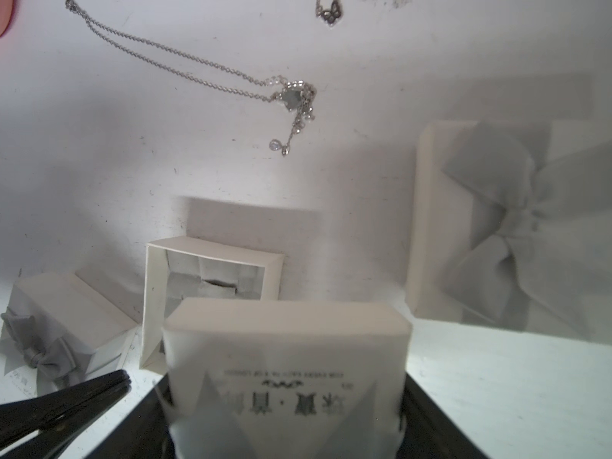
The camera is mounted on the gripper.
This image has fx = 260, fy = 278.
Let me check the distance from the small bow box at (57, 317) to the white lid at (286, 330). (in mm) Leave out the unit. 170
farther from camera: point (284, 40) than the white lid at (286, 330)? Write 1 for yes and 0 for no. 1
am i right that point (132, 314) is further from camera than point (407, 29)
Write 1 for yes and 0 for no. 1
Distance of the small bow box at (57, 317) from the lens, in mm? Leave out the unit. 150
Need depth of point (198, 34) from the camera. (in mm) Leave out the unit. 152
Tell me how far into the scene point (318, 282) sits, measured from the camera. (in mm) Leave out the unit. 150
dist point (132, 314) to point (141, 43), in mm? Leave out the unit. 175
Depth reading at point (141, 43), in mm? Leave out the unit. 160
